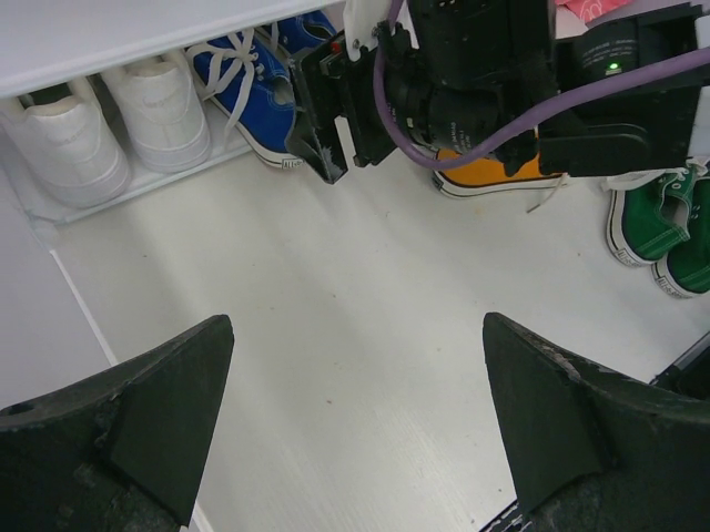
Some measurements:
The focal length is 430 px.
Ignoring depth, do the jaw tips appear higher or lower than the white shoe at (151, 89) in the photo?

In the photo, the jaw tips appear lower than the white shoe at (151, 89).

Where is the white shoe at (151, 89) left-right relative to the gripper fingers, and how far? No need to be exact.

17 cm left, roughly.

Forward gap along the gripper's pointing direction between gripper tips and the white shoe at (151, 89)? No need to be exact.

27 cm forward.

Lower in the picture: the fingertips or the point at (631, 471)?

In the picture, the point at (631, 471) appears lower than the fingertips.

